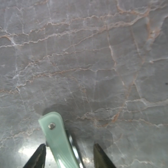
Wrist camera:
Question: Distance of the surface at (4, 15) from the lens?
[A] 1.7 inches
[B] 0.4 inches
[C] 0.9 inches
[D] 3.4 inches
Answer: [D]

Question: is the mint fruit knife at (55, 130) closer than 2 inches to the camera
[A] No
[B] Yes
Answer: [A]

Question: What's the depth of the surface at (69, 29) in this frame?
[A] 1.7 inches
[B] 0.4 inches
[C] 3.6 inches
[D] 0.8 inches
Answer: [C]

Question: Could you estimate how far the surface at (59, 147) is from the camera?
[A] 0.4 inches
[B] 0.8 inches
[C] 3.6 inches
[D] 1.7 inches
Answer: [C]

